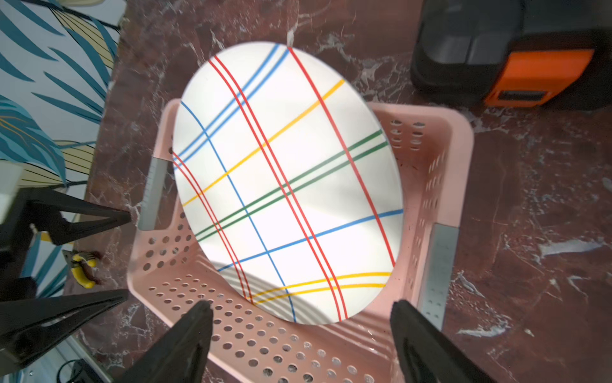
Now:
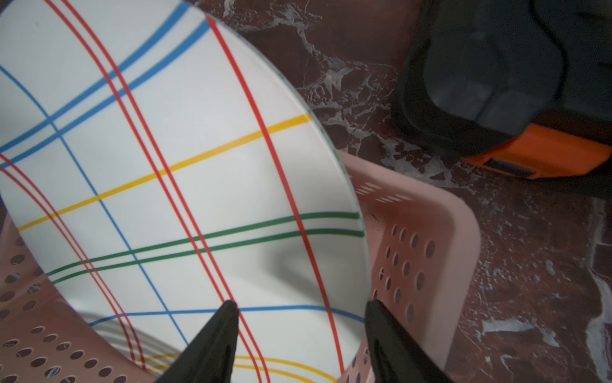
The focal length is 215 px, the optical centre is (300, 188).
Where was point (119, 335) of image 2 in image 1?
[235, 278]
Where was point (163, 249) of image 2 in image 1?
[264, 198]
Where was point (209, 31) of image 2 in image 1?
[289, 53]
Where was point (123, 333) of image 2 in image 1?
[237, 276]
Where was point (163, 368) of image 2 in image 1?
[264, 301]
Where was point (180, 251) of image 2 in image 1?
[274, 198]
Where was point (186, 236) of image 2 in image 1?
[278, 185]
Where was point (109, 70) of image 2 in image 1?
[237, 92]
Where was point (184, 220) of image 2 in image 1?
[277, 174]
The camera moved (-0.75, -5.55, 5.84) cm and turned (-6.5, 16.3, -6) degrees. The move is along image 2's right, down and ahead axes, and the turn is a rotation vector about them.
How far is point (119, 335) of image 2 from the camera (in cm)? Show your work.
Match in image 1: (235, 278)
Lens distortion: small, but non-square pixels can throw off triangulation
Estimated depth ~ 18.9 cm
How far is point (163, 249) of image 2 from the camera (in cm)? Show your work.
Match in image 1: (264, 198)
Lens distortion: small
Without the rotation = (264, 198) rotated by (6.5, -16.3, 6) degrees = (196, 166)
Parallax in y = 166 - 249 = -83 px
Pixels from centre = 166 - 188 = -22 px
Depth = (focal length * move down - pixels from centre * move ahead) / parallax = (215 * (-5.55) - (-22) * 5.84) / (-83) = (-1193.25 - (-128.48)) / (-83) = -1064.77 / (-83) = 12.8 cm
